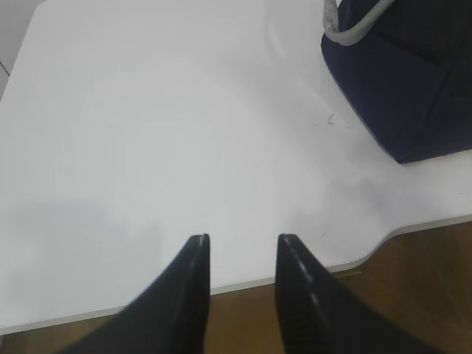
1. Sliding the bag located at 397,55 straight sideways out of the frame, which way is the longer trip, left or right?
Left.
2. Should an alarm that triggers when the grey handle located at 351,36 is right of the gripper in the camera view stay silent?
No.
